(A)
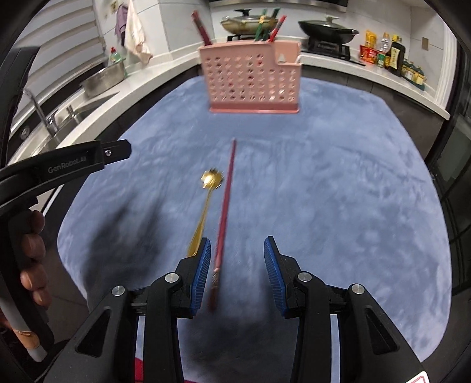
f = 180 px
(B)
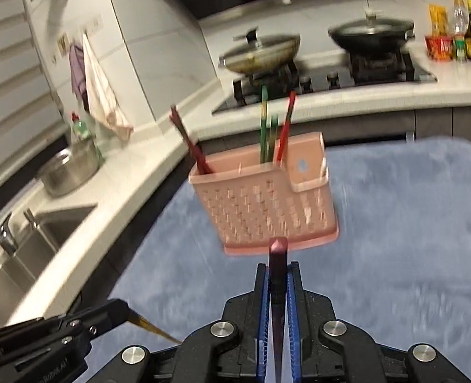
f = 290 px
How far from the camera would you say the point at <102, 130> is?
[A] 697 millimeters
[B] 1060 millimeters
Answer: B
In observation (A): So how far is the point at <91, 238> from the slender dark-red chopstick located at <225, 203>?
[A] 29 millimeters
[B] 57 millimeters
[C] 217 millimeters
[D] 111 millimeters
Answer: C
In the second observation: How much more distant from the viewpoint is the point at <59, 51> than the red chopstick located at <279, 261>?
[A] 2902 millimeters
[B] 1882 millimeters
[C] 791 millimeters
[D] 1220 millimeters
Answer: C
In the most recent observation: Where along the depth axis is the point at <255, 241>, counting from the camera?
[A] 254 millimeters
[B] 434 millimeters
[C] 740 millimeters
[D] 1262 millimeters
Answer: B
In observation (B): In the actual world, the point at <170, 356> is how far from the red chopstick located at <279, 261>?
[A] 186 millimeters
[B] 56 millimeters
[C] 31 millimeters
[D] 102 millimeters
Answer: B
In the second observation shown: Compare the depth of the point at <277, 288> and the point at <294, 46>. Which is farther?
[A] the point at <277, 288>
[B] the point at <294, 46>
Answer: B
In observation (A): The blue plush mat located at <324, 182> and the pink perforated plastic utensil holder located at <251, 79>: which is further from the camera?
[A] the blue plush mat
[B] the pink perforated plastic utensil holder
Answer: B
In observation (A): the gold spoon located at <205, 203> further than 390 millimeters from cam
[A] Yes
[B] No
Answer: B
